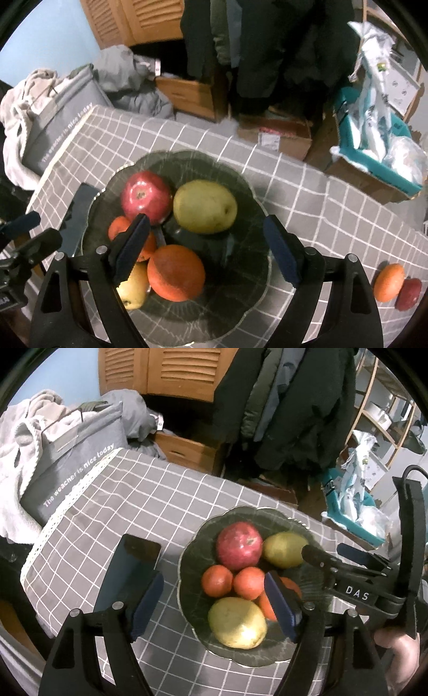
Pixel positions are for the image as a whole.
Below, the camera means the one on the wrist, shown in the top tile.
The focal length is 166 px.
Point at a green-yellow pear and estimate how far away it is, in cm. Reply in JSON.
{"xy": [204, 206], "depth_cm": 16.8}
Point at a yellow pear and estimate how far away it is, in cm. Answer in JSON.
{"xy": [132, 289], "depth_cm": 13.3}
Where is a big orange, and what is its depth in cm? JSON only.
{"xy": [176, 273], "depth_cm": 13.5}
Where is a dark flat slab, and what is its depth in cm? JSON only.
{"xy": [80, 209], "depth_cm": 24.3}
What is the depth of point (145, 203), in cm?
17.9
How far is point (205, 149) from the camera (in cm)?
25.1
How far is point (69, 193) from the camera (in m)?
0.268
